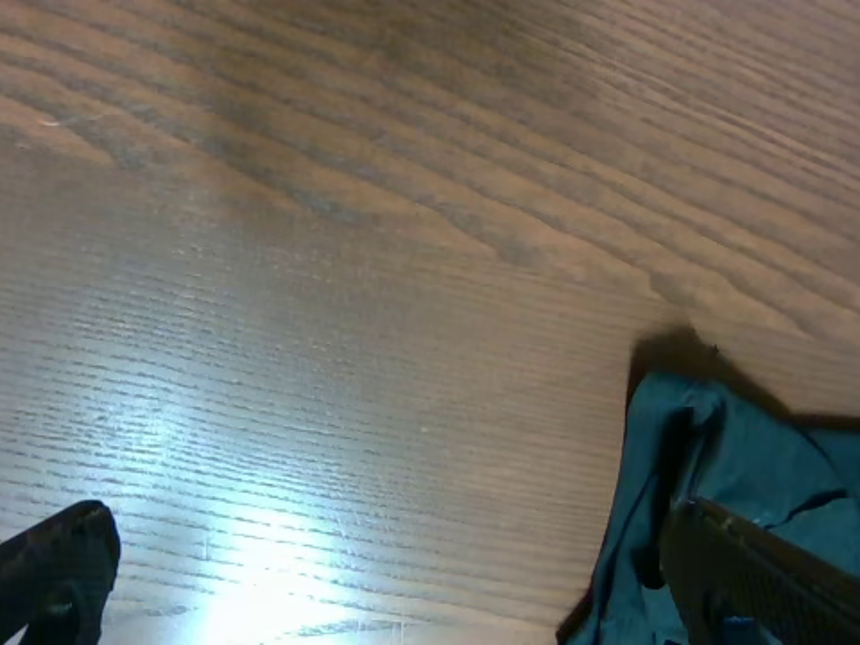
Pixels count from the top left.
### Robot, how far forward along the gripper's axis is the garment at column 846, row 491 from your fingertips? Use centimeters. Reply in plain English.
The remaining forward travel before the fingers are even with the garment at column 846, row 491 is 17.8 cm.

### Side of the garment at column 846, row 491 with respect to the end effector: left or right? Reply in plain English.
With the gripper as reference, the garment at column 846, row 491 sits to the right.

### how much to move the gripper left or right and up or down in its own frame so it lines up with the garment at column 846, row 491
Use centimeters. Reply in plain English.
In the gripper frame, pointing the fingers straight at the garment at column 846, row 491 calls for a shift of 25.5 cm right and 15.4 cm down.

